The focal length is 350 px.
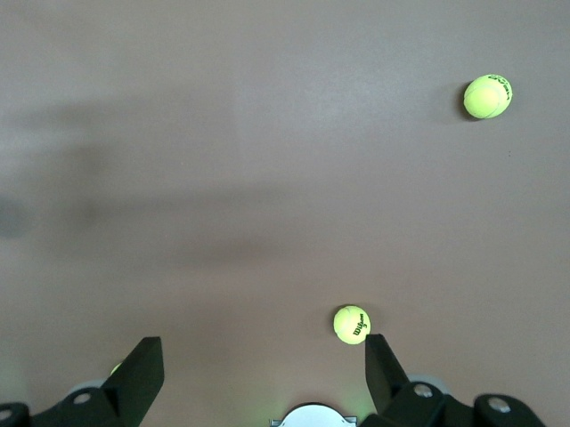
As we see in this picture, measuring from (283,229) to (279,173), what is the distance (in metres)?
0.10

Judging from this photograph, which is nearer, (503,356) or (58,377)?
(503,356)

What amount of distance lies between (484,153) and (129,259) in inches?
27.07

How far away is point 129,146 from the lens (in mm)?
619

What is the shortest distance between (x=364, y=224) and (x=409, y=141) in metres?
0.17

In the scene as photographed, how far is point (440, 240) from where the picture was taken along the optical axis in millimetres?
642

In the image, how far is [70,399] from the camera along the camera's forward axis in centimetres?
10.1

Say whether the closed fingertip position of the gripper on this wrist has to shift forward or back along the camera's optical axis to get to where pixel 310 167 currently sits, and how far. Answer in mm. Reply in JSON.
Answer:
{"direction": "forward", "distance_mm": 454}

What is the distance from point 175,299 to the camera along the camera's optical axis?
68.7 centimetres

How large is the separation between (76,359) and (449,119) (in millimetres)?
880

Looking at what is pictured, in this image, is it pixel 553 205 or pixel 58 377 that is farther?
pixel 58 377

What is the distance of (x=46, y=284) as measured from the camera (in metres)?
0.69

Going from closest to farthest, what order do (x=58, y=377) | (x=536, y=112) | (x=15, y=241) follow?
(x=536, y=112) → (x=15, y=241) → (x=58, y=377)

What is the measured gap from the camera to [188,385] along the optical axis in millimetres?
733

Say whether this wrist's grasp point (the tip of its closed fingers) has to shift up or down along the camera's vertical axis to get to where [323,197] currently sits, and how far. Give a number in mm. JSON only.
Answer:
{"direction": "up", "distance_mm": 92}

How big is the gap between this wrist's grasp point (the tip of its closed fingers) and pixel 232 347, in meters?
0.59

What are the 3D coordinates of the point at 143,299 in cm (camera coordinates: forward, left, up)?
(68.9, 28.7, -17.0)

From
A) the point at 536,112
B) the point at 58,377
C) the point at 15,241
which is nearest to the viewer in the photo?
the point at 536,112

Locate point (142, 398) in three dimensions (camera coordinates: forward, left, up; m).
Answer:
(0.128, 0.054, -0.069)

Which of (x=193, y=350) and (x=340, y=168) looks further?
(x=193, y=350)

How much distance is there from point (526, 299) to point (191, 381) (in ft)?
2.29

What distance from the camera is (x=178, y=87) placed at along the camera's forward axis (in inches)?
23.36

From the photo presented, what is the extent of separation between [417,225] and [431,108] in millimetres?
209

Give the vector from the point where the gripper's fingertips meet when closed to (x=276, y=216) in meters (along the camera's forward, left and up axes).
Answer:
(0.477, 0.008, 0.057)

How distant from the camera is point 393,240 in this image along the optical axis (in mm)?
644

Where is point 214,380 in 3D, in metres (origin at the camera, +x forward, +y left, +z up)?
(0.728, 0.154, -0.352)

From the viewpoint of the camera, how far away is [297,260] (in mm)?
659
